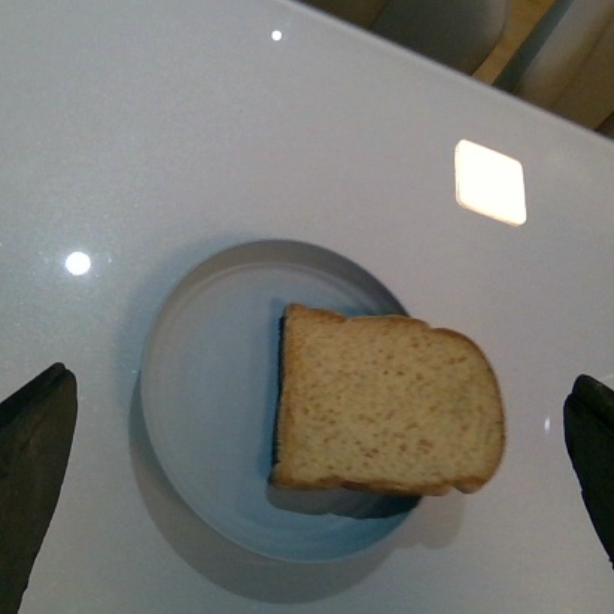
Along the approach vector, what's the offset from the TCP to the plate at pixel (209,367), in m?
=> Approx. 0.208 m.
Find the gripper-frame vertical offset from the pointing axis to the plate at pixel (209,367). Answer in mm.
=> Down 168 mm.
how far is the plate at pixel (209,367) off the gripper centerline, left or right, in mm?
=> Left 41 mm.
